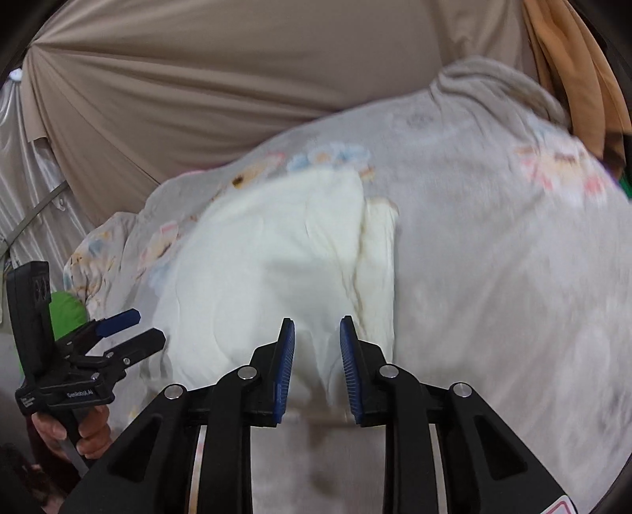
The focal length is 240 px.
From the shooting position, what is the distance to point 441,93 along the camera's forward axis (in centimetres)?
41.6

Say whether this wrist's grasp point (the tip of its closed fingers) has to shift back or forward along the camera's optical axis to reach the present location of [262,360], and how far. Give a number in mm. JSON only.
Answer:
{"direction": "back", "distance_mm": 44}

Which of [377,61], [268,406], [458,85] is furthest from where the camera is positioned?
[377,61]

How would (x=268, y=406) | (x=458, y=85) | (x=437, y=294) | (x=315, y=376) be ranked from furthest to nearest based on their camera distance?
(x=458, y=85) > (x=437, y=294) > (x=315, y=376) > (x=268, y=406)

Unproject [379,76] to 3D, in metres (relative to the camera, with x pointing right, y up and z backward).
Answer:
(0.154, 0.470, -0.465)

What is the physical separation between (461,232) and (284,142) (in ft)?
1.55

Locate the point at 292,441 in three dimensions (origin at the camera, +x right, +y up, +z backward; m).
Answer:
(-0.020, -0.140, -0.159)

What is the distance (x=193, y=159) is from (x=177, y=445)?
2.617 feet

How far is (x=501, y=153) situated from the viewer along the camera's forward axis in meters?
0.29

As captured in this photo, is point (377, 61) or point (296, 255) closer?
point (296, 255)

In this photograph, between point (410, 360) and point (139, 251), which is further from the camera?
point (139, 251)

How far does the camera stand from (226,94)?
48.5cm

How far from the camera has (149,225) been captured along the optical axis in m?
0.64

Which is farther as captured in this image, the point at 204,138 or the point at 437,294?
the point at 204,138

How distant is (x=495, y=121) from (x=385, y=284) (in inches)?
17.40

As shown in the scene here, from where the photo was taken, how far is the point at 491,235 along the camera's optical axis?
216 mm

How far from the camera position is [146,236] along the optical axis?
625 mm

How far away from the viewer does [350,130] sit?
0.48 m

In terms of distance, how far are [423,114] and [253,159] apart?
1.425 ft

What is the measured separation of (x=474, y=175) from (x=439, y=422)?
34.5cm

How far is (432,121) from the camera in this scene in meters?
0.39

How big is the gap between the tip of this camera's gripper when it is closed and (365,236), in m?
0.09

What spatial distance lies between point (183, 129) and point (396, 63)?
0.60 metres

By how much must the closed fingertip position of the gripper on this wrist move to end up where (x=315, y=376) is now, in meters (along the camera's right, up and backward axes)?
(-0.002, -0.030, -0.006)

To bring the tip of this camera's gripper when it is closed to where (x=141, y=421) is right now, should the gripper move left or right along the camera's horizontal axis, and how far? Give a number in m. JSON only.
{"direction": "left", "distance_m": 0.053}

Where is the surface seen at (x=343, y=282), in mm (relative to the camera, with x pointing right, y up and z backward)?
(17, -12, -160)

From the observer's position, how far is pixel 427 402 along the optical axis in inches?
2.56
